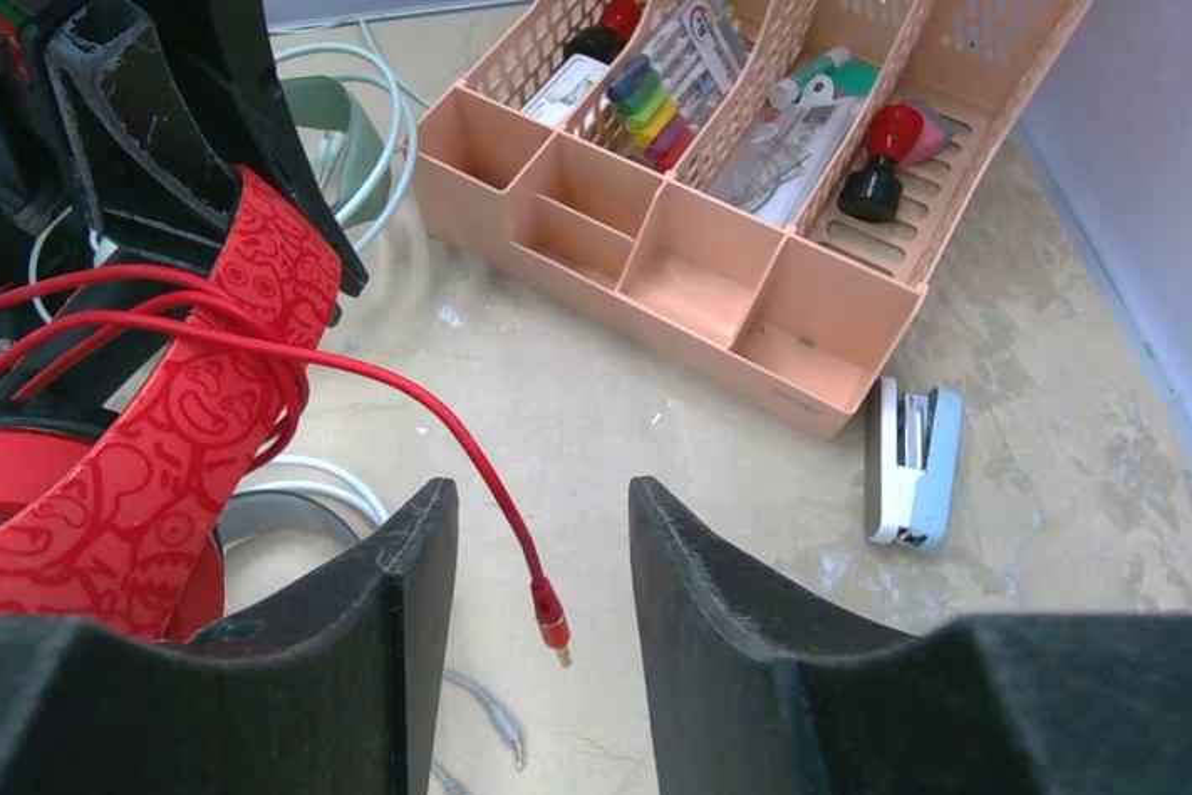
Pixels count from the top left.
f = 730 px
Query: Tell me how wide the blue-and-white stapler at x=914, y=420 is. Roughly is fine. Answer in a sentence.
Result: To fit around the blue-and-white stapler at x=914, y=420, the fingers should spread 2 inches.
